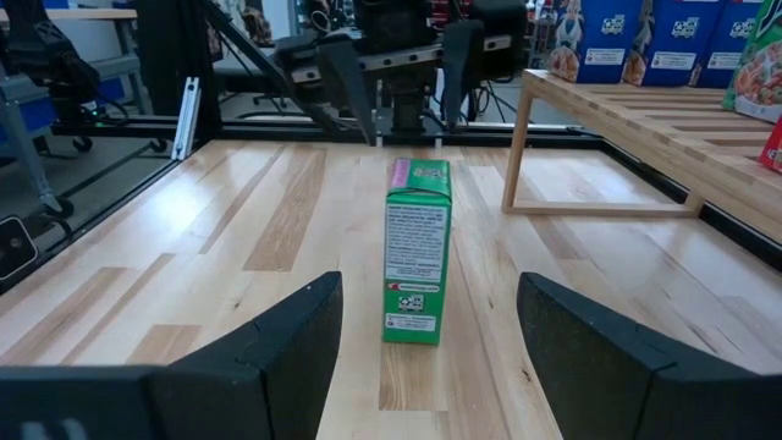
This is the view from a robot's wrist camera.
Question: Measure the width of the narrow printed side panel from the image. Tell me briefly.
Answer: I'd put it at 41 millimeters.

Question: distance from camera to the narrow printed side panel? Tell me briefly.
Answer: 264 millimeters or so.

